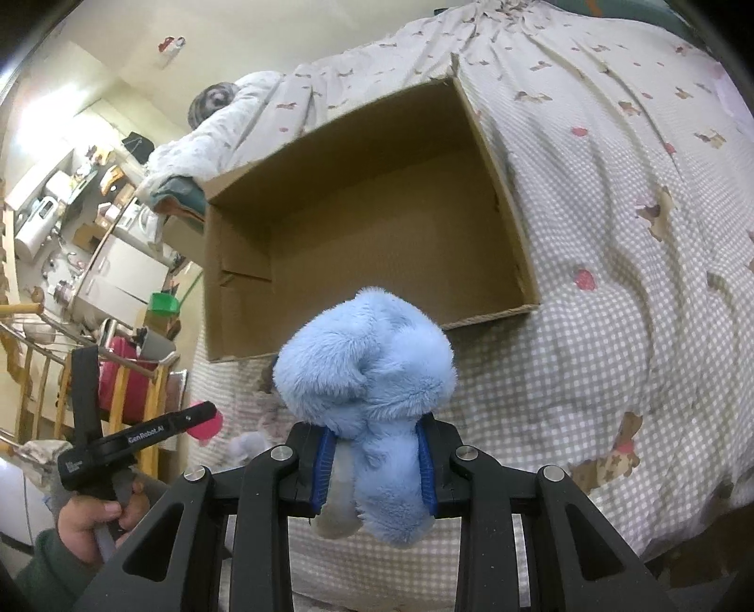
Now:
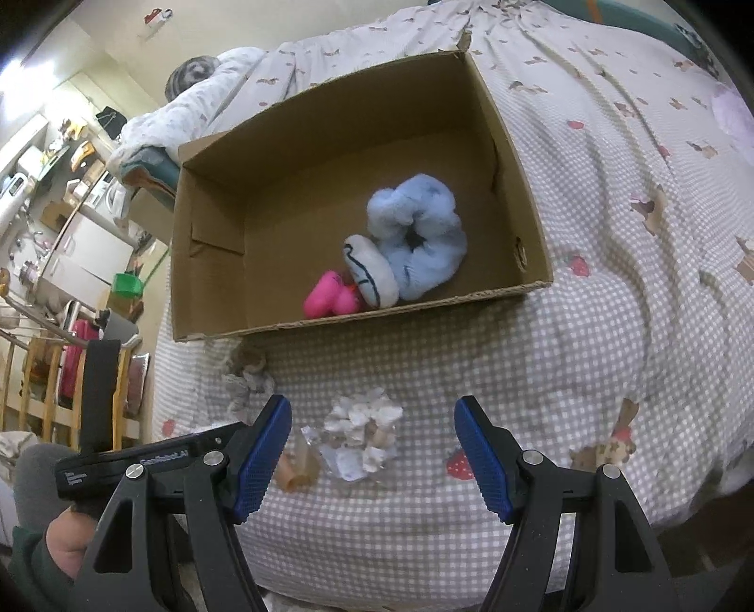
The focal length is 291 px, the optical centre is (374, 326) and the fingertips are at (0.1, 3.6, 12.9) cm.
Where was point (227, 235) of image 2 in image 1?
[255, 264]
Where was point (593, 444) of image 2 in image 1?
[593, 458]
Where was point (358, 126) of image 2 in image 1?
[370, 156]
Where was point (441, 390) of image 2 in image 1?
[448, 406]
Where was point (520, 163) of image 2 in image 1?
[515, 183]
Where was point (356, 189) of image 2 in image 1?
[374, 215]
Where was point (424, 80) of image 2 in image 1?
[422, 109]
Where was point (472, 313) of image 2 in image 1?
[476, 334]
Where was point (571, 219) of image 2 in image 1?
[577, 232]
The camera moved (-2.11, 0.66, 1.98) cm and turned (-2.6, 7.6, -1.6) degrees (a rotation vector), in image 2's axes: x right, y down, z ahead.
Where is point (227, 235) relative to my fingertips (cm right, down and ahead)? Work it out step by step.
Same point in image 1: (255, 264)
Lens distortion: too large to triangulate
Estimated depth ≈ 28.3 cm
Right of the camera ≈ -16.4 cm
Down from the camera ≈ -10.2 cm
Offset = (right, down, depth) - fingertips = (-16.4, -10.2, 28.3) - (0.1, 3.6, 12.9) = (-16.5, -13.8, 15.4) cm
Would closing now pinch that exact spot? no
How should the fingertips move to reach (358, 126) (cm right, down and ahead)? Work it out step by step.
Same point in image 1: (370, 156)
Lens distortion: too large to triangulate
Estimated depth ≈ 22.2 cm
Right of the camera ≈ -1.5 cm
Down from the camera ≈ -18.5 cm
Offset = (right, down, depth) - fingertips = (-1.5, -18.5, 22.2) - (0.1, 3.6, 12.9) = (-1.6, -22.1, 9.3) cm
Would closing now pinch that exact spot? no
